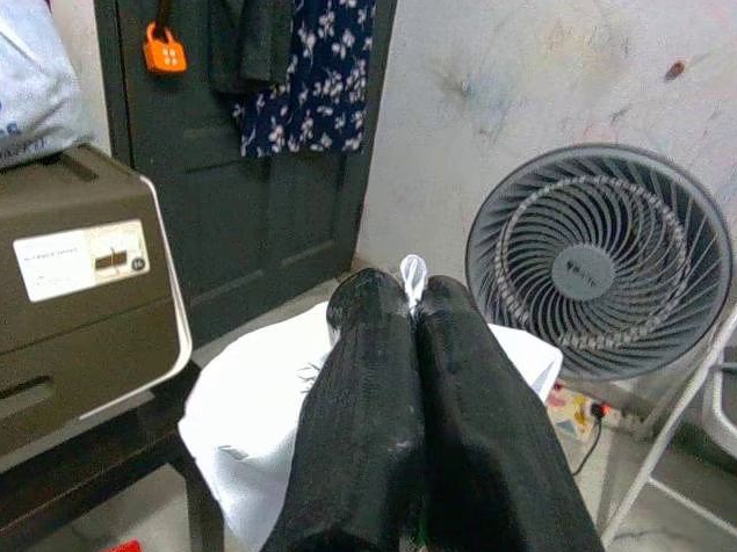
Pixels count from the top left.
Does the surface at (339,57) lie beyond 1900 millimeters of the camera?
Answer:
No.
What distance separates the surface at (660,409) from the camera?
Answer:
It's 115.3 centimeters away.
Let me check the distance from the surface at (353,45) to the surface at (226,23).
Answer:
Just about 32.9 centimeters.
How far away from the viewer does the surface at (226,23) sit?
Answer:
Depth: 88.2 centimeters.
